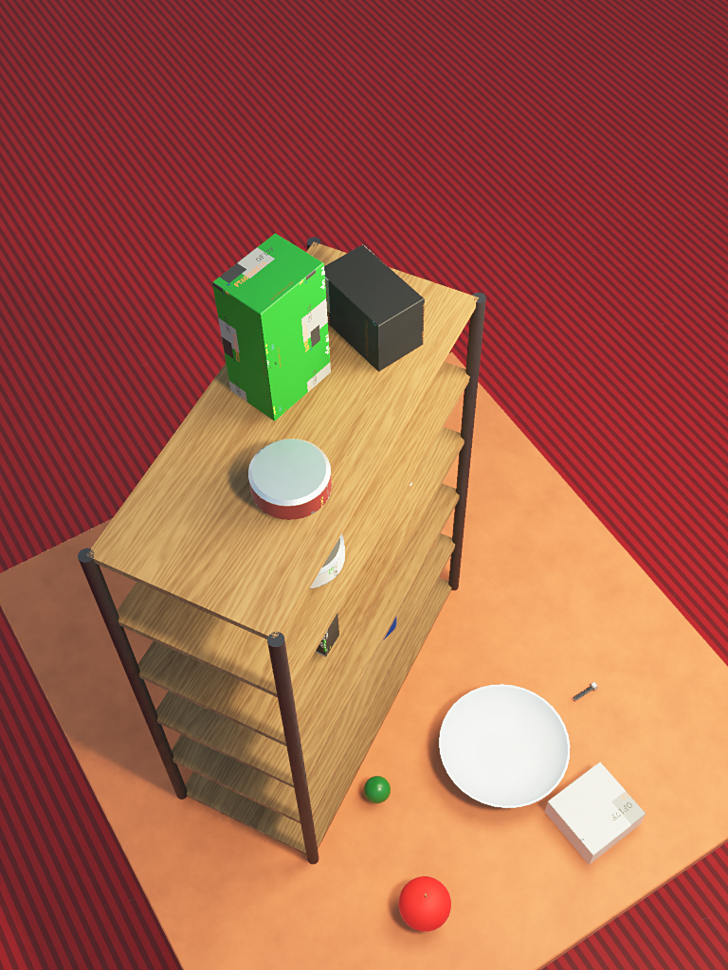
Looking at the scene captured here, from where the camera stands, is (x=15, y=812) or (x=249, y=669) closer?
(x=249, y=669)

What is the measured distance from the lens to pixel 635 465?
9.455ft

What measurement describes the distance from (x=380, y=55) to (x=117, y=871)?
2.657 meters

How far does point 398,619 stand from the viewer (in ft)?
5.797

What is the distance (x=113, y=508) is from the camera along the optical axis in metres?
2.838

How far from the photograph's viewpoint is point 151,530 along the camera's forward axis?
1224 mm

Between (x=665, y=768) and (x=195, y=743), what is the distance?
69.9 cm

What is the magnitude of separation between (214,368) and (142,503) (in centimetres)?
187.3

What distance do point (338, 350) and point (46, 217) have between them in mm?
2322

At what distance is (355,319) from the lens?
1.314 metres

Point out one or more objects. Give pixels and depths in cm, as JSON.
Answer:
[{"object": "can", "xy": [290, 479], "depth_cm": 121.5}]

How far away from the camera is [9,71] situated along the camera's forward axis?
380.7cm

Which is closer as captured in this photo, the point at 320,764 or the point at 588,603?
the point at 320,764

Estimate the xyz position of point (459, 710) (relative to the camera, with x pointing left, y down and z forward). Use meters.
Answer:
(-0.144, 0.342, 1.797)

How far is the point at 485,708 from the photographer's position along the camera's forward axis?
5.959 feet

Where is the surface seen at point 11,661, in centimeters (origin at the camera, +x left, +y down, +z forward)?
(77.3, 38.8, 261.1)

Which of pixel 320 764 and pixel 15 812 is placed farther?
pixel 15 812

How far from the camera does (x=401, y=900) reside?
5.336ft
